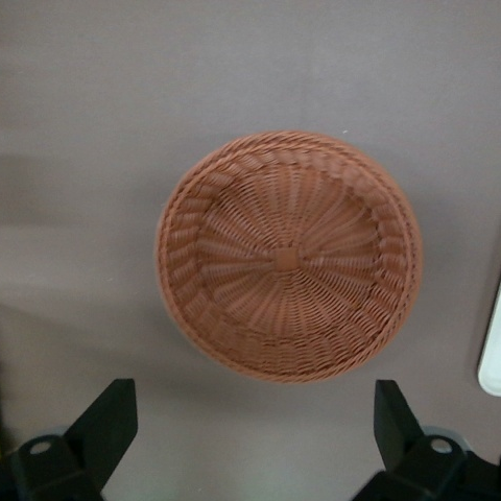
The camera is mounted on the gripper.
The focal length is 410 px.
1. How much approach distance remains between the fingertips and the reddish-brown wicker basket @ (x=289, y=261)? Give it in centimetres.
32.8 cm
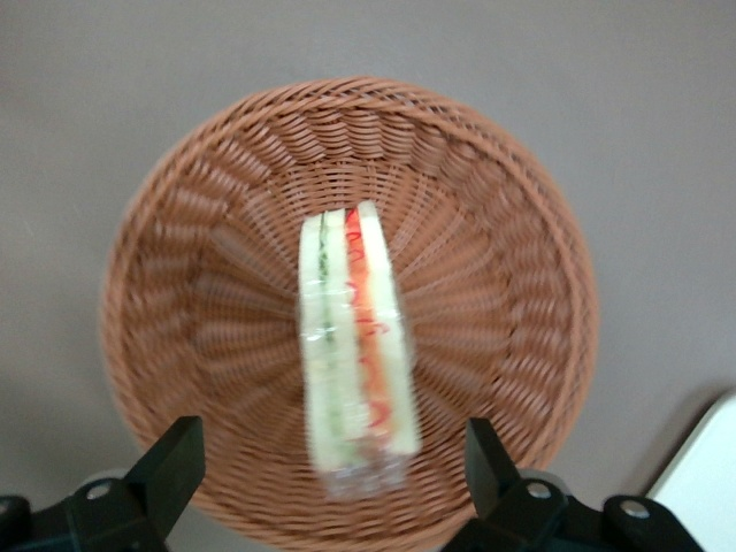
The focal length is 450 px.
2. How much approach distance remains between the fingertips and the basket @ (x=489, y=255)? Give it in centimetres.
14.5 cm
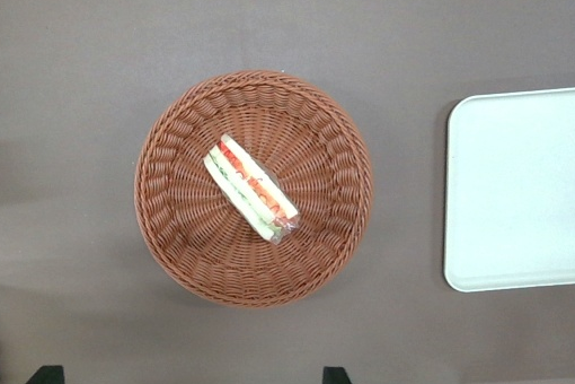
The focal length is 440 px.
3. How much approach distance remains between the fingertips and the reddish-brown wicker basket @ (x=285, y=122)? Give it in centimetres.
42.2 cm
